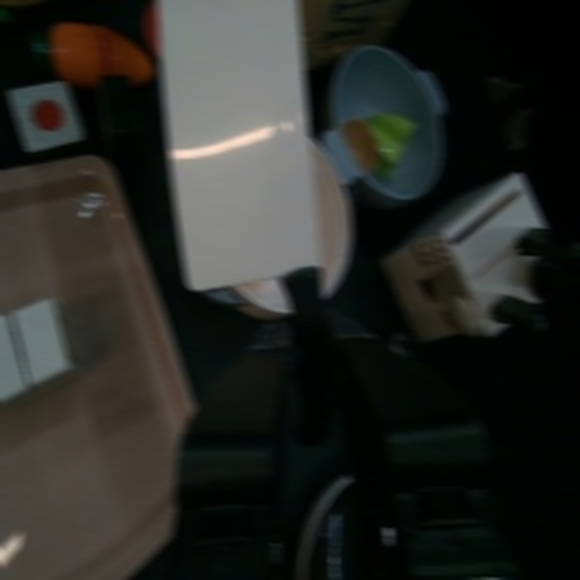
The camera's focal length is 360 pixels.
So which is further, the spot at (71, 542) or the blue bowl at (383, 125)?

The blue bowl at (383, 125) lies farther out.

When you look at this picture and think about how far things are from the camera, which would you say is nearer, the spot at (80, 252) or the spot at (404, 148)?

The spot at (80, 252) is closer.

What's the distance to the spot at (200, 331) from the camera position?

I'd say 30.0 cm.

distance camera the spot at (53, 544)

It's 23.9 cm away.

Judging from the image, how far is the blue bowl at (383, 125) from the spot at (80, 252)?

roughly 29.2 cm

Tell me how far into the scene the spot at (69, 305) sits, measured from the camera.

Around 27.0 cm.

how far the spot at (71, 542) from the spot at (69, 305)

It's about 12.6 cm.

